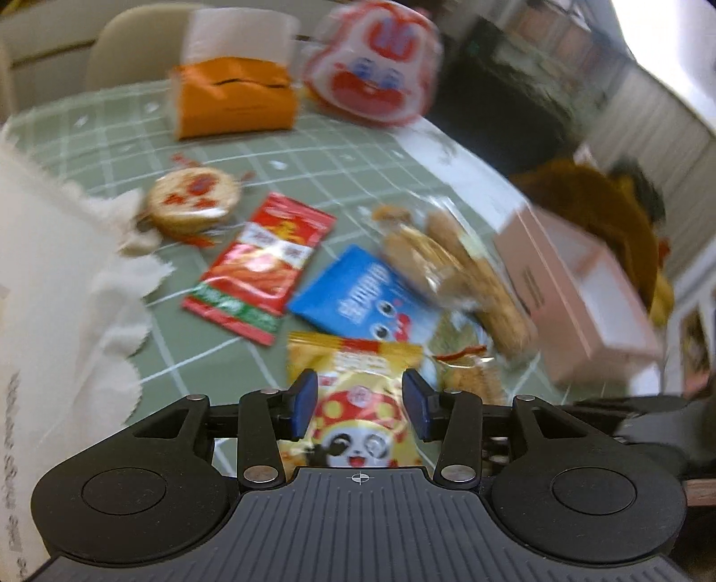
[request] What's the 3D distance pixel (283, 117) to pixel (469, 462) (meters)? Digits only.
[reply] 0.422
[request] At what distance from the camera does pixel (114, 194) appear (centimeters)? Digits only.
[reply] 22.9
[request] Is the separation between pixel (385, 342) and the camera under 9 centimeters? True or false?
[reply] False
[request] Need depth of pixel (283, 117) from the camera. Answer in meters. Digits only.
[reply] 0.373
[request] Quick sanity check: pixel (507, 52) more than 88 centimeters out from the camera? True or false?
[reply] True
